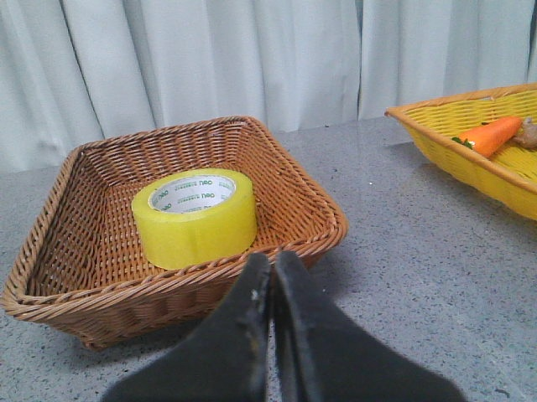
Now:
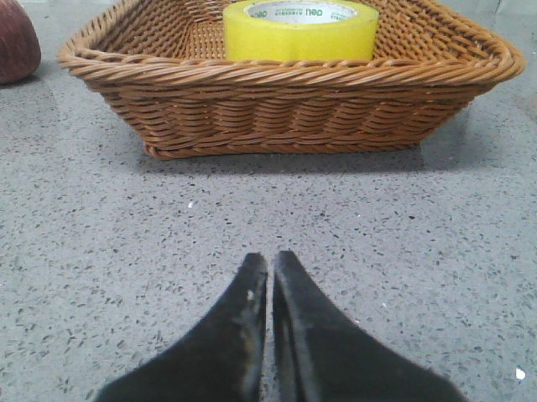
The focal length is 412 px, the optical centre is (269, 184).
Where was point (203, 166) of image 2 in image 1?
[133, 348]
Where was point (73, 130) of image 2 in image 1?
[16, 335]
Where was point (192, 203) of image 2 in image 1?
hidden
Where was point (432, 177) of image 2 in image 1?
hidden
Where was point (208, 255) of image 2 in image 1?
out of view
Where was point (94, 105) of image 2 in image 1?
hidden
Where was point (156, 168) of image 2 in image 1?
[94, 361]
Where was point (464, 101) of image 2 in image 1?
[316, 260]
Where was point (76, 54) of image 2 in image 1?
[18, 301]
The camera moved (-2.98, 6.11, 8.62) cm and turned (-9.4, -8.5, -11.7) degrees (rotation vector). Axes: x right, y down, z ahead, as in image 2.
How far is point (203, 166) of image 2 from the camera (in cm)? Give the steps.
In image 1: (133, 348)
Lens distortion: small
Without the rotation = (133, 348) rotated by (9.4, 8.5, 11.7) degrees = (181, 247)
Disparity in y = 247 - 166 = 81 px
Pixels from centre = 247 - 184 = 63 px
Depth = (focal length × move down - pixels from centre × move ahead) / disparity = (412 × 6.11 - 63 × 8.62) / 81 = (2517.32 - 543.06) / 81 = 1974.26 / 81 = 24.4 cm
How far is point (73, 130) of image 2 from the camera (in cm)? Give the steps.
In image 1: (16, 335)
Lens distortion: small
Without the rotation = (16, 335) rotated by (9.4, 8.5, 11.7) degrees = (85, 212)
Disparity in y = 212 - 130 = 82 px
Pixels from centre = 212 - 184 = 28 px
Depth = (focal length × move down - pixels from centre × move ahead) / disparity = (412 × 6.11 - 28 × 8.62) / 82 = (2517.32 - 241.36) / 82 = 2275.96 / 82 = 27.8 cm
